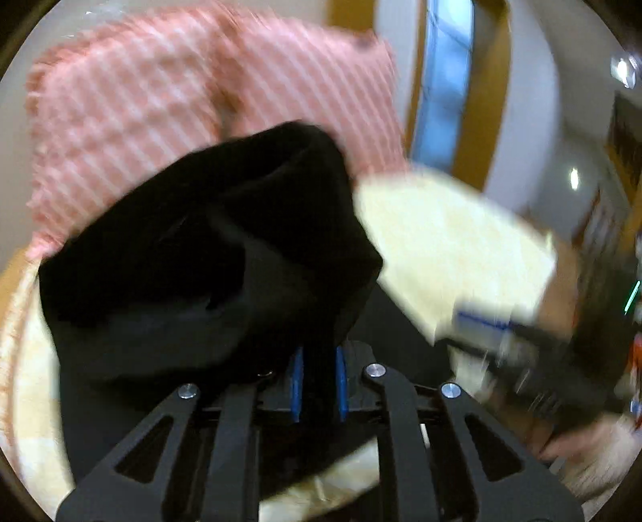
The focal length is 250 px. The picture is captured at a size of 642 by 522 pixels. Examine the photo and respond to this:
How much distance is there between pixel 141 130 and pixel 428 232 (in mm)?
507

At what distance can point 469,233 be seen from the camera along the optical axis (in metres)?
0.403

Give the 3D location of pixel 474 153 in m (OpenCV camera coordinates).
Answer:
(1.021, -0.732, 1.286)

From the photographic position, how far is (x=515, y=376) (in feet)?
0.321

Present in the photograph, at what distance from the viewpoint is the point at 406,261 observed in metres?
0.287

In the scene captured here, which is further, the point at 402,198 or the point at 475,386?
the point at 402,198

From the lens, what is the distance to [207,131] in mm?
365

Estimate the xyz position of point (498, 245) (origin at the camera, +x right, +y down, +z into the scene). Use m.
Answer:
(0.349, -0.036, 0.392)

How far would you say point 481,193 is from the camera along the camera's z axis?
1359mm

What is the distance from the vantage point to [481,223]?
1.489ft

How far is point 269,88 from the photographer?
37.1 centimetres

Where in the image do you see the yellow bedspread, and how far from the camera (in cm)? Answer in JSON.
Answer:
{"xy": [450, 248], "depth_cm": 34.1}

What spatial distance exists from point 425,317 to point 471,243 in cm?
23.9

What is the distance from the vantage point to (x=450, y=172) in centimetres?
146.6

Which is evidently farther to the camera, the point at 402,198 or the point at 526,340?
the point at 402,198

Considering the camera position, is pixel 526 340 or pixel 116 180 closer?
pixel 526 340

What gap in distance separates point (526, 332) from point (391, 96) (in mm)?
521

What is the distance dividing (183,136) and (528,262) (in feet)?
2.277
